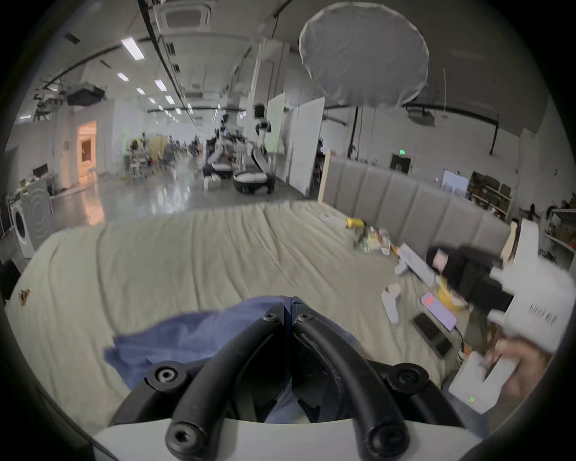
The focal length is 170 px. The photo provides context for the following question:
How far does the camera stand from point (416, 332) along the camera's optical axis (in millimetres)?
317

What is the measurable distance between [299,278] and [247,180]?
7.958ft

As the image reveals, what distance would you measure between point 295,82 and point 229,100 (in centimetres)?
273.5

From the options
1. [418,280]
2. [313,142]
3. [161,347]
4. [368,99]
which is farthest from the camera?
[313,142]

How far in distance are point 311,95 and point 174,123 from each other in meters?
5.668

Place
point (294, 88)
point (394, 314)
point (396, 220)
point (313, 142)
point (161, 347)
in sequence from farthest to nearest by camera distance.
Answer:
point (294, 88)
point (313, 142)
point (396, 220)
point (394, 314)
point (161, 347)

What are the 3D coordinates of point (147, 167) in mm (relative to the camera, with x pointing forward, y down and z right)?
(3984, -2045, -4462)

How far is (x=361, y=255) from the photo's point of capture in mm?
626

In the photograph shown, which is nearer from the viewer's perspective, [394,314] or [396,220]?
[394,314]

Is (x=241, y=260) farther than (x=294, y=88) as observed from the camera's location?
No

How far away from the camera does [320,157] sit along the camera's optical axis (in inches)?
140.68

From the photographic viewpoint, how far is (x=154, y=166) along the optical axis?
430.8cm

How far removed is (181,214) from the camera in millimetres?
737

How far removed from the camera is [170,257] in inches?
18.02

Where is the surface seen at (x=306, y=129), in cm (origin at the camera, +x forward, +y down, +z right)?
(264.3, -179.5, 33.0)

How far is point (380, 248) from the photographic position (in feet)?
2.098

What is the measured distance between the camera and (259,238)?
645mm

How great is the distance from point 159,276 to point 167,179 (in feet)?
14.210

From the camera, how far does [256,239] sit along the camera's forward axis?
63.8 centimetres

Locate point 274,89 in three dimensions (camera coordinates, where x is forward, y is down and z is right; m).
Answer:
(4.543, -4.884, -0.476)

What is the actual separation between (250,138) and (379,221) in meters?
2.422

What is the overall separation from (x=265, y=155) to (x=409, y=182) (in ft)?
8.437

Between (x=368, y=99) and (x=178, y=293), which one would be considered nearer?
(x=178, y=293)
